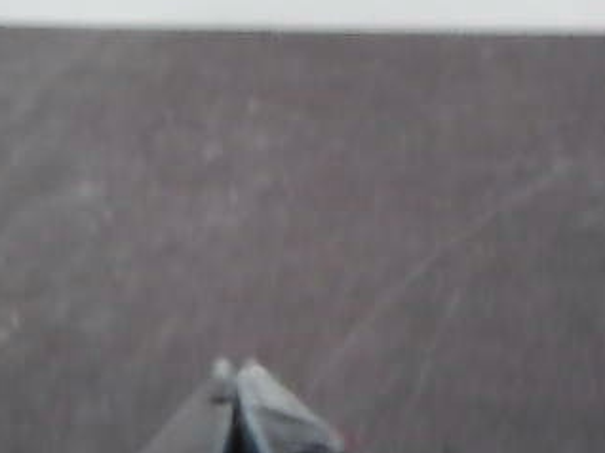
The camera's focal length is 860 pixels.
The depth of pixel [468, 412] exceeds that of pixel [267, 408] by 22cm.
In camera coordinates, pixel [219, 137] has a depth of 55cm.
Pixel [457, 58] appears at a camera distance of 70cm.
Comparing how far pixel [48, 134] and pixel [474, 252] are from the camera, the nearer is pixel [474, 252].
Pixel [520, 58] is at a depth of 70cm.
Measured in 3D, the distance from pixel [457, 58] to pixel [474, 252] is 30cm.
